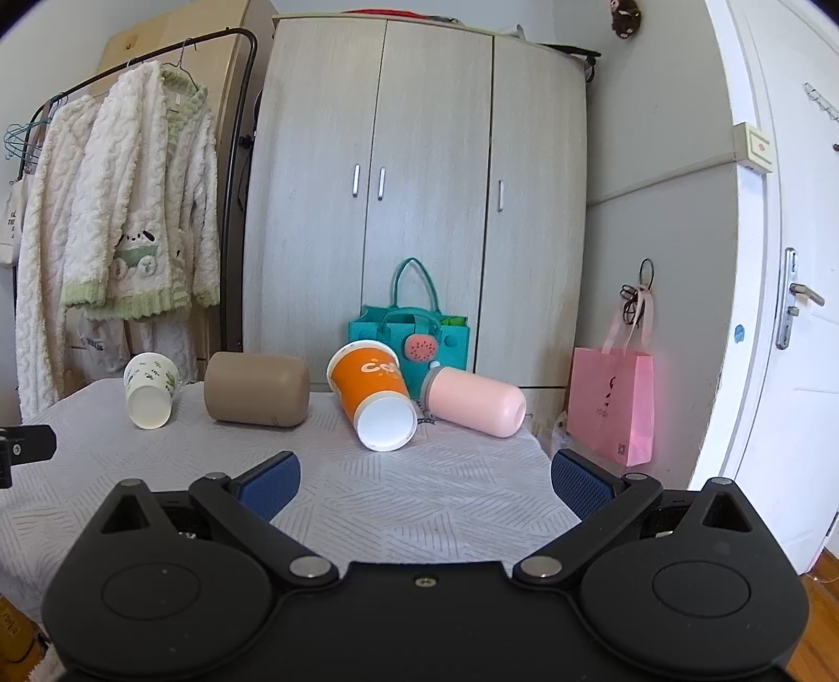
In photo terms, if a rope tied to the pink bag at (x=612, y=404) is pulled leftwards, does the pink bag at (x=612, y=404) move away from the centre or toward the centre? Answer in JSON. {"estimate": "toward the centre"}
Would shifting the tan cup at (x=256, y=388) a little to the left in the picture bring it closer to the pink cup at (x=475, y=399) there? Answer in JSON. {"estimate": "no"}
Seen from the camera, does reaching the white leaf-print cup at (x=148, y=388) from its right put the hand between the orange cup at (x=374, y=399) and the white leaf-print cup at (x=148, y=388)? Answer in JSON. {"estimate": "yes"}
